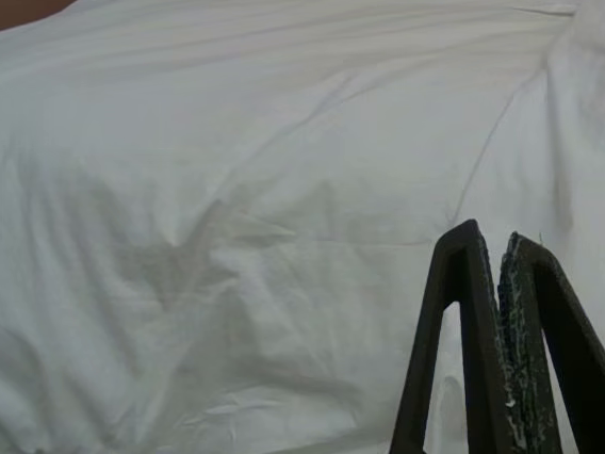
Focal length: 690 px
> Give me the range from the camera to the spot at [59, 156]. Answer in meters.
Close to 0.598 meters.
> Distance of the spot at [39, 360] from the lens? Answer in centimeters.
Estimated at 57.7 centimeters.
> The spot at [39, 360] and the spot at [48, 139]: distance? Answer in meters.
About 0.176 meters, straight-line.
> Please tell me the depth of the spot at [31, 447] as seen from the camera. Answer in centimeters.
That's 58.5 centimeters.
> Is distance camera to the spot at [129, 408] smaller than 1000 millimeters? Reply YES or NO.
YES
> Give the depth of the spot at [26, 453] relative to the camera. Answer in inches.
The spot at [26, 453] sits about 23.2 inches away.
